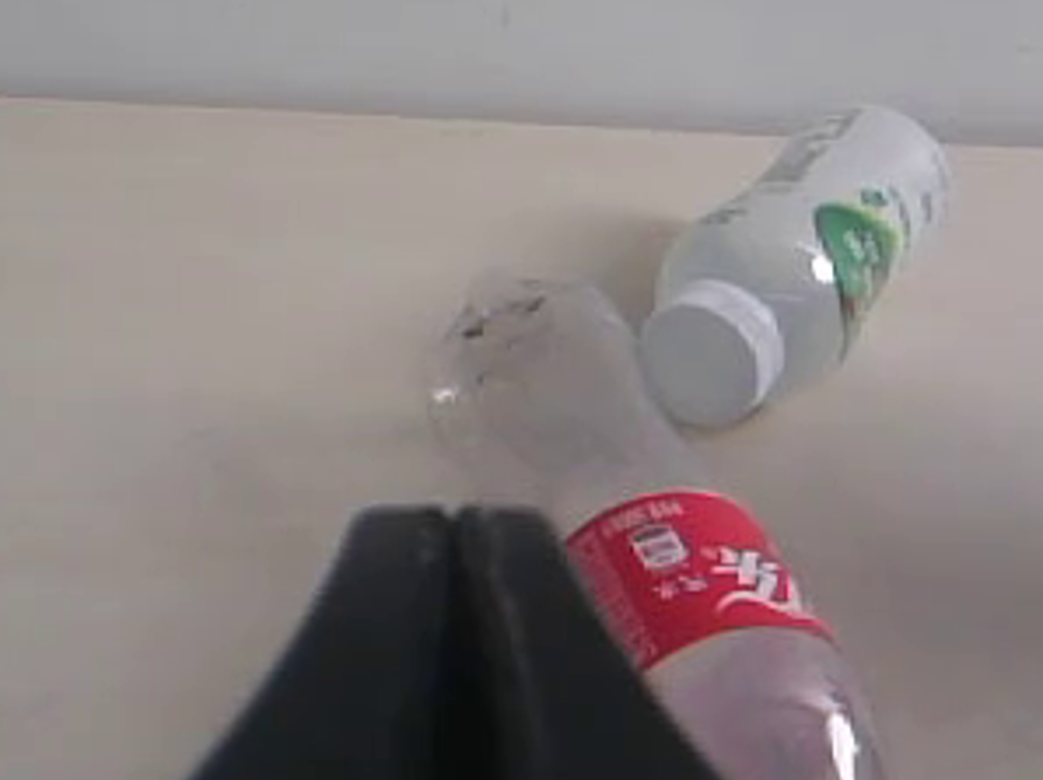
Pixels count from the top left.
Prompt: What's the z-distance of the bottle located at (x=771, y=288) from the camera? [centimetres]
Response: 53

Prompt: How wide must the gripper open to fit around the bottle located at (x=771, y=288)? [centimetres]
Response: 6

